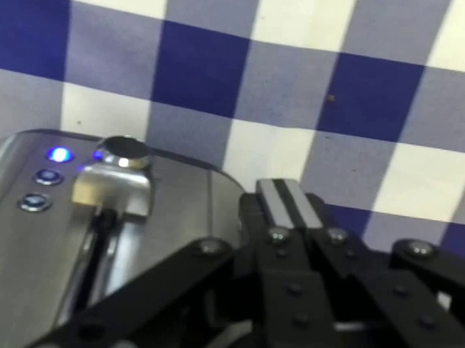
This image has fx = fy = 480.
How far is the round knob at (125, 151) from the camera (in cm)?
21.4
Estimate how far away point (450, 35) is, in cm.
22.9
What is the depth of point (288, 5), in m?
0.227
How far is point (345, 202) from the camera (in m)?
0.266
